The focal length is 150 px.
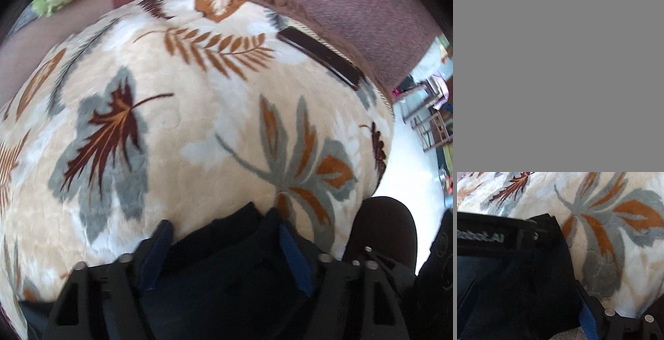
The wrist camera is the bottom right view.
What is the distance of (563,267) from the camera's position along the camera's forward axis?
12.3cm

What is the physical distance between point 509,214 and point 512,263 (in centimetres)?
9.0

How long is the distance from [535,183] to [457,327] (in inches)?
8.61

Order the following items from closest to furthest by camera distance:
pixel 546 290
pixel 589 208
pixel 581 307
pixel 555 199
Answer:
pixel 581 307 → pixel 546 290 → pixel 589 208 → pixel 555 199

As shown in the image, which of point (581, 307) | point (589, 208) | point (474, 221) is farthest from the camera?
point (589, 208)

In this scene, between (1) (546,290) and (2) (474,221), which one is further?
(1) (546,290)

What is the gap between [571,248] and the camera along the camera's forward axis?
0.138m

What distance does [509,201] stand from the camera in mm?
223

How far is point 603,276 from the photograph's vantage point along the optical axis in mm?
118

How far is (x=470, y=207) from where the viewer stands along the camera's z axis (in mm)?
279

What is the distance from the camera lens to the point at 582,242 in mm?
136

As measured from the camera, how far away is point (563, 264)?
0.406 feet

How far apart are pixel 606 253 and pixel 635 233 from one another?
1.32 inches

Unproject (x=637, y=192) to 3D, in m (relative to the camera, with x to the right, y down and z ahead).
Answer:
(0.088, -0.063, 0.135)

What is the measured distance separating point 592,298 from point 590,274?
28 mm

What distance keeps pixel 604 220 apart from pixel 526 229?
0.087 meters

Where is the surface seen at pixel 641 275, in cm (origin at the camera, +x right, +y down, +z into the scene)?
(6.7, 1.7, 10.7)

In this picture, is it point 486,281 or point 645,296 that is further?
point 486,281

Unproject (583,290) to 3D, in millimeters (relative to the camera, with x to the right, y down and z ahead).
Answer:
(18, 25, 107)

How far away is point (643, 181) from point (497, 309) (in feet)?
0.691

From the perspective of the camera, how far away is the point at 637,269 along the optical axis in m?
0.110

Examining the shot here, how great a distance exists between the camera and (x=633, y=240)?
12.0 cm

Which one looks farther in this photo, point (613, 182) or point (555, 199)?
point (555, 199)
